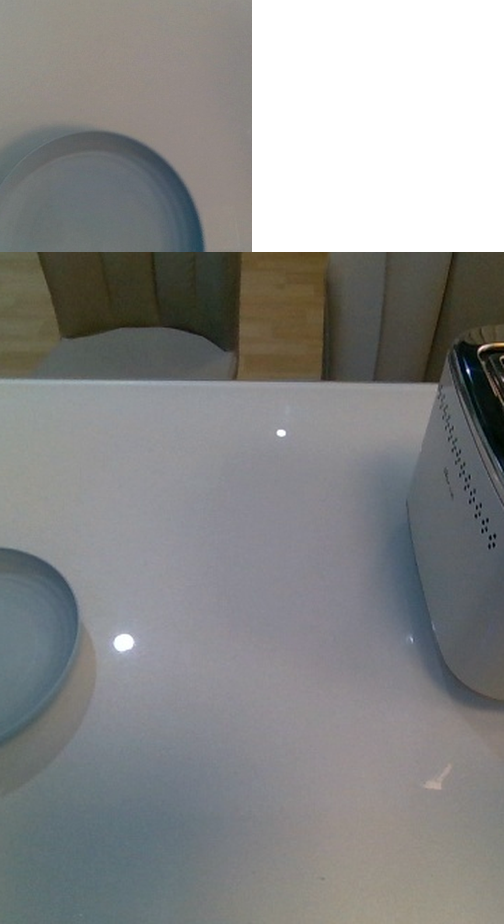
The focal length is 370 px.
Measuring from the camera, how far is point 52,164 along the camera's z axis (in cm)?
32.0

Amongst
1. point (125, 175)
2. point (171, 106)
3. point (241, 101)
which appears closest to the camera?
point (125, 175)

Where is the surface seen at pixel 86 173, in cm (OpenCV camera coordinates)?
(-3.6, 4.3, 33.5)

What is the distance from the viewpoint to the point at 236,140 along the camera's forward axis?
43.7 centimetres

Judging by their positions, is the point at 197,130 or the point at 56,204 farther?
the point at 197,130

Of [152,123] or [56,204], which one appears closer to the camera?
[56,204]

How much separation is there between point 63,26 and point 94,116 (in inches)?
3.97

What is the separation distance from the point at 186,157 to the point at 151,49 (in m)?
0.126

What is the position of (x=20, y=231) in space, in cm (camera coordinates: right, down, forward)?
(-8.4, 8.4, 29.1)

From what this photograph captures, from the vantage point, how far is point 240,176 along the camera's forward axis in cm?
42.3

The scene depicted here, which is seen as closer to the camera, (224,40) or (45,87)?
(45,87)

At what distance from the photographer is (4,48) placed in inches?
13.37

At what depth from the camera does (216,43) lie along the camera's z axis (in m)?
0.476

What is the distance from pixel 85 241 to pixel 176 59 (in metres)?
0.232

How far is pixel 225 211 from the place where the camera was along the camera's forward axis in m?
0.397

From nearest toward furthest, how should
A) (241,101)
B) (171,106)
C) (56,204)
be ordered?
1. (56,204)
2. (171,106)
3. (241,101)

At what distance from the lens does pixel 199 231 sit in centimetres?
37.0

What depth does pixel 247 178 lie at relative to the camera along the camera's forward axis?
427 mm

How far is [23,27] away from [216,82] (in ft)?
0.769

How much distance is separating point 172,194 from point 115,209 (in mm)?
64

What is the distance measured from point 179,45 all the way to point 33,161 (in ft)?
0.767

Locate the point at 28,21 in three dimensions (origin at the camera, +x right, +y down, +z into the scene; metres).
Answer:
(-0.096, -0.102, 0.361)

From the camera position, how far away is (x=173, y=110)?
40.8 cm
